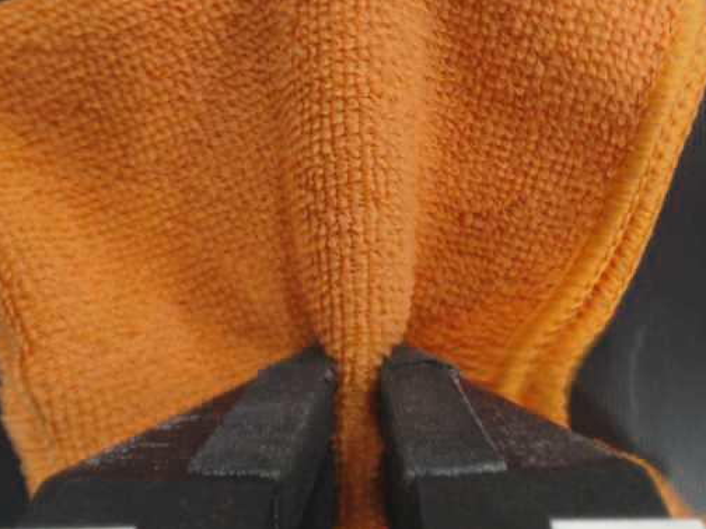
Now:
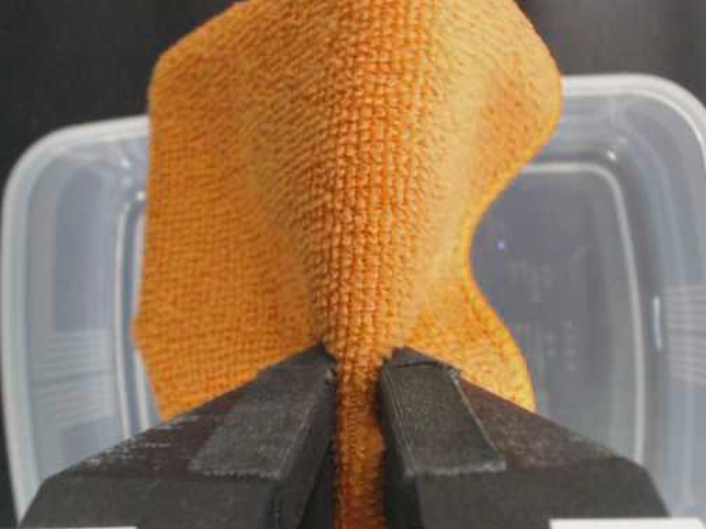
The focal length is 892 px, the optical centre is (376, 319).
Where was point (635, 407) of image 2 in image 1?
out of view
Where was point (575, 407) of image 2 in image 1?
out of view
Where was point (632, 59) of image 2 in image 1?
out of view
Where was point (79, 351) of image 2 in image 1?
out of view
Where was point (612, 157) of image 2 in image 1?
out of view
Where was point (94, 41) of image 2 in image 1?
out of view
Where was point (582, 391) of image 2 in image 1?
out of view
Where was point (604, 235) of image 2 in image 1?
out of view
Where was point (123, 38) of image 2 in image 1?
out of view
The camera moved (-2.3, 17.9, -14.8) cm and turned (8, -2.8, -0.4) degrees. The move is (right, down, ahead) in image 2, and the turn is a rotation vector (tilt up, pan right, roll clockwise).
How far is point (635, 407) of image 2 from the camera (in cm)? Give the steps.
Same point in image 1: out of view, so can't triangulate
Depth ~ 29.1 cm
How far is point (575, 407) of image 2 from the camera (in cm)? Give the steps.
Same point in image 1: out of view, so can't triangulate
Depth ~ 29.5 cm
